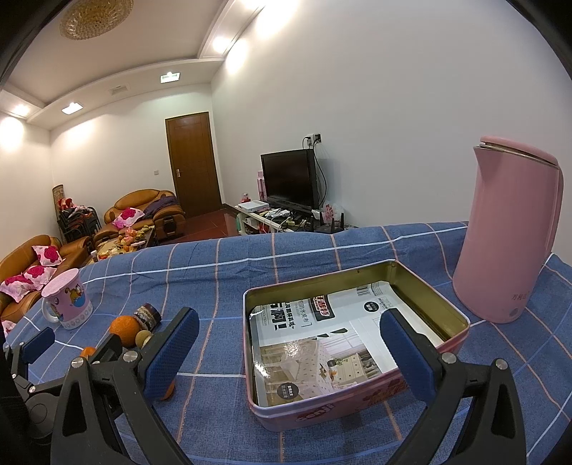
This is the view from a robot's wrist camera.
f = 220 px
[request] Based on this photo, what's the distance between the point at [446, 127] and the point at [403, 232] (inches)?
[reply] ~33.7 inches
[request] How far does the camera sit from the point at [446, 127] (inches)?
[reply] ~28.0 inches
[request] Tell me how far it is between the point at [347, 101] and the point at [149, 132]. Answer in inches.
[reply] ~149.0 inches
[request] is the point at [162, 218] nearer to camera compared to the point at [289, 221]
(yes/no)
[reply] no
[request] Distance to the point at [440, 88] exceeds distance to the point at [403, 232] by how much (inches)?
[reply] ~12.4 inches
[request] what is distance of the point at [347, 101] to the camera
Answer in inches.
[reply] ~45.4 inches
